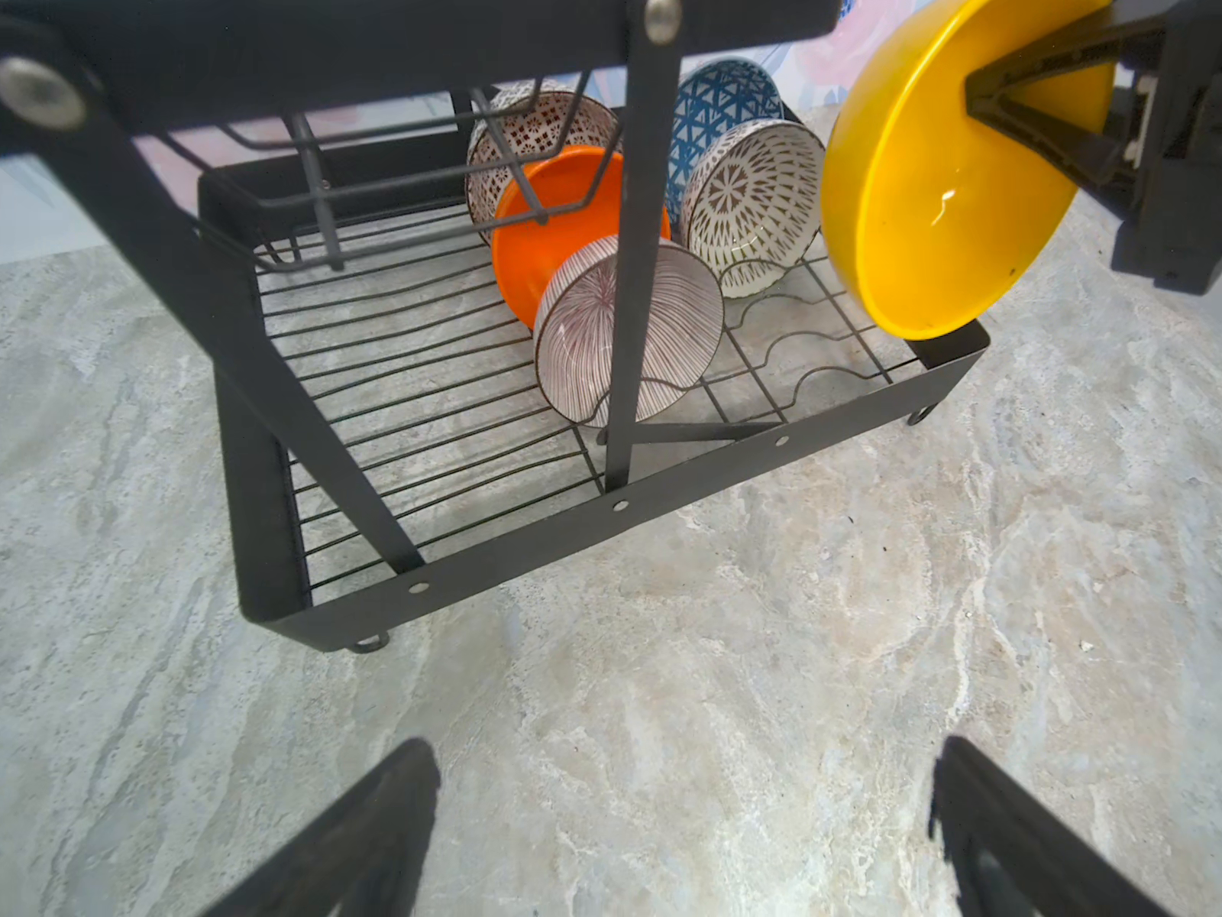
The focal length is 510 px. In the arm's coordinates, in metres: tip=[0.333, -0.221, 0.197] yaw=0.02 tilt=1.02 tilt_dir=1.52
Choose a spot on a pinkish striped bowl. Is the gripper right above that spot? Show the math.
Pinkish striped bowl: at (577, 333)
Spot straight below the gripper: (640, 790)
Error right in the image ≈ -0.049 m
Error up in the image ≈ 0.221 m
Image right, in the arm's axes = (cos(yaw), sin(yaw)) = (cos(0.02), sin(0.02)) = (1.000, 0.020)
Image up, in the arm's axes = (-sin(yaw), cos(yaw)) = (-0.020, 1.000)
Move = error right * image right + error up * image up = -0.049 * (1.000, 0.020) + 0.221 * (-0.020, 1.000) = (-0.053, 0.220) m
New position = tip + move = (0.333, -0.221) + (-0.053, 0.220) = (0.280, -0.001) m
Distance to move = sqrt((-0.053)^2 + 0.220^2) = 0.226 m
Lined up (within 0.02 m)? 0.226 >= 0.02, so no
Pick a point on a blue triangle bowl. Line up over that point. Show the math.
Blue triangle bowl: at (719, 98)
Spot straight below the gripper: (640, 790)
Error right in the image ≈ 0.035 m
Error up in the image ≈ 0.377 m
Image right, in the arm's axes = (cos(yaw), sin(yaw)) = (cos(0.02), sin(0.02)) = (1.000, 0.020)
Image up, in the arm's axes = (-sin(yaw), cos(yaw)) = (-0.020, 1.000)
Move = error right * image right + error up * image up = 0.035 * (1.000, 0.020) + 0.377 * (-0.020, 1.000) = (0.027, 0.378) m
New position = tip + move = (0.333, -0.221) + (0.027, 0.378) = (0.360, 0.157) m
Distance to move = sqrt(0.027^2 + 0.378^2) = 0.379 m
Lined up before the move (within 0.02 m)? 0.379 >= 0.02, so no
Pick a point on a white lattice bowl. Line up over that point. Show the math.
White lattice bowl: at (752, 206)
Spot straight below the gripper: (640, 790)
Error right in the image ≈ 0.070 m
Error up in the image ≈ 0.361 m
Image right, in the arm's axes = (cos(yaw), sin(yaw)) = (cos(0.02), sin(0.02)) = (1.000, 0.020)
Image up, in the arm's axes = (-sin(yaw), cos(yaw)) = (-0.020, 1.000)
Move = error right * image right + error up * image up = 0.070 * (1.000, 0.020) + 0.361 * (-0.020, 1.000) = (0.063, 0.362) m
New position = tip + move = (0.333, -0.221) + (0.063, 0.362) = (0.396, 0.141) m
Distance to move = sqrt(0.063^2 + 0.362^2) = 0.367 m
Lined up before the move (within 0.02 m)? 0.367 >= 0.02, so no
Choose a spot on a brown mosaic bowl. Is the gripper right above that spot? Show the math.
Brown mosaic bowl: at (536, 136)
Spot straight below the gripper: (640, 790)
Error right in the image ≈ -0.077 m
Error up in the image ≈ 0.306 m
Image right, in the arm's axes = (cos(yaw), sin(yaw)) = (cos(0.02), sin(0.02)) = (1.000, 0.020)
Image up, in the arm's axes = (-sin(yaw), cos(yaw)) = (-0.020, 1.000)
Move = error right * image right + error up * image up = -0.077 * (1.000, 0.020) + 0.306 * (-0.020, 1.000) = (-0.083, 0.304) m
New position = tip + move = (0.333, -0.221) + (-0.083, 0.304) = (0.250, 0.083) m
Distance to move = sqrt((-0.083)^2 + 0.304^2) = 0.315 m
Lined up (within 0.02 m)? 0.315 >= 0.02, so no
